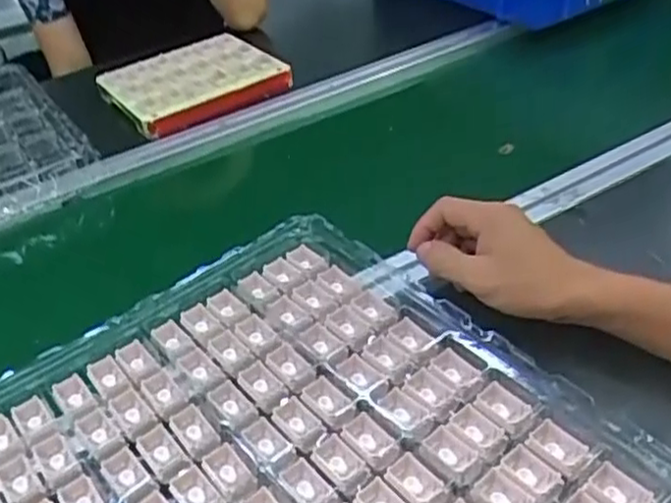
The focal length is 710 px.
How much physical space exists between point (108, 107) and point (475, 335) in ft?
2.126

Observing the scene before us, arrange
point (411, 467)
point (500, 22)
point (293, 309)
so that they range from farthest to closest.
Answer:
1. point (500, 22)
2. point (293, 309)
3. point (411, 467)

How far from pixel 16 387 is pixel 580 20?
80.1cm

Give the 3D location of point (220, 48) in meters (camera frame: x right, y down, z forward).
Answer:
(-0.158, -0.278, 0.969)

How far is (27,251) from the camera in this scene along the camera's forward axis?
0.751m

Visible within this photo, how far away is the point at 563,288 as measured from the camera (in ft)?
1.585

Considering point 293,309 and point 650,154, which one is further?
point 650,154

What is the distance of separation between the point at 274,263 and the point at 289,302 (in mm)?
56

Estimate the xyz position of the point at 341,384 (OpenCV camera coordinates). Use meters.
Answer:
(0.004, 0.090, 0.479)

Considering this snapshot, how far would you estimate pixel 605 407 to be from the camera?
0.455 meters

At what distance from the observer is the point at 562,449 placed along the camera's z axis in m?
0.436

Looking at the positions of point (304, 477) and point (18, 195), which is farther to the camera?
point (18, 195)

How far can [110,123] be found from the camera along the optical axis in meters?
0.943

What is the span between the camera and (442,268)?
1.696ft

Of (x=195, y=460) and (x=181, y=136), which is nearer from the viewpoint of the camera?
(x=195, y=460)

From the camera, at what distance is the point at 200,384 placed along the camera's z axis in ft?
1.668

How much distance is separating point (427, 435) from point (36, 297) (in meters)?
0.514

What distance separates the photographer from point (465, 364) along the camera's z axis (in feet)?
1.595

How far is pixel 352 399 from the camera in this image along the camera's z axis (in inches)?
18.78

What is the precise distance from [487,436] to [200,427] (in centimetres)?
18.9

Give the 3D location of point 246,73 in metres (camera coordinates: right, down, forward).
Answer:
(-0.115, -0.229, 0.906)

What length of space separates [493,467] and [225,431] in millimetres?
173

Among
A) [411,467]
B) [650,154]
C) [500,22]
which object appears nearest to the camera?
[411,467]
